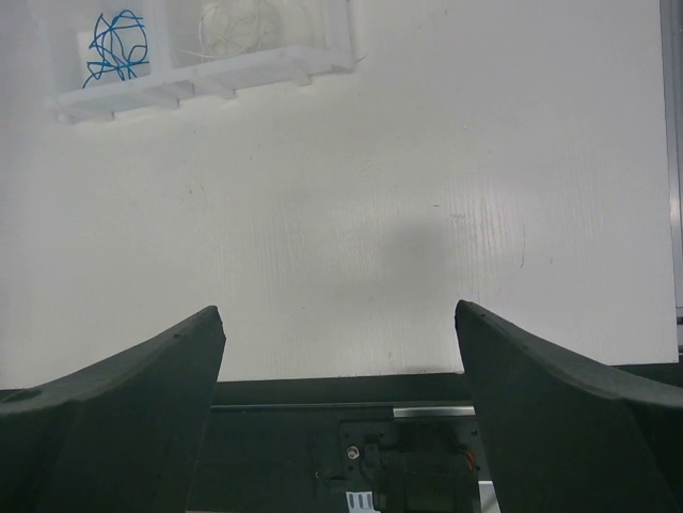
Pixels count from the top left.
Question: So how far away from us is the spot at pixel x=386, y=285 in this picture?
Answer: Around 45.8 cm

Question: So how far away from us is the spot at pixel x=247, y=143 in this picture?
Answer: Around 47.4 cm

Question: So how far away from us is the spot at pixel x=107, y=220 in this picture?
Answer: Around 51.8 cm

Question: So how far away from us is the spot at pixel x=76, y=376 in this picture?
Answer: Around 8.7 cm

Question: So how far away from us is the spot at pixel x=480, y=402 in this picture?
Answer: Around 12.4 cm

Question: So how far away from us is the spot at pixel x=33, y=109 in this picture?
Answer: Around 52.3 cm

